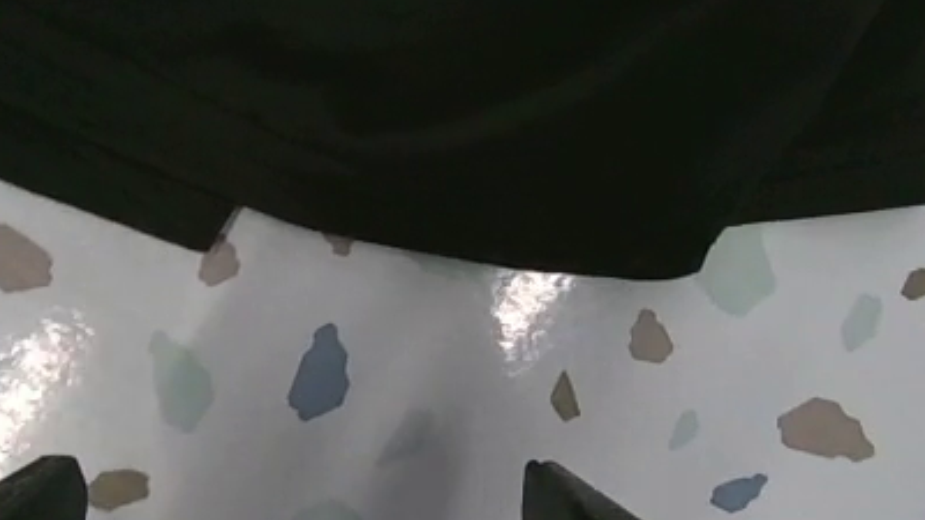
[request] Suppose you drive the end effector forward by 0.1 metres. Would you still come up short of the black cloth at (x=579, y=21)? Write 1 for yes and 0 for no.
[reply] 0
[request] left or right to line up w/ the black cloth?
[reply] Right
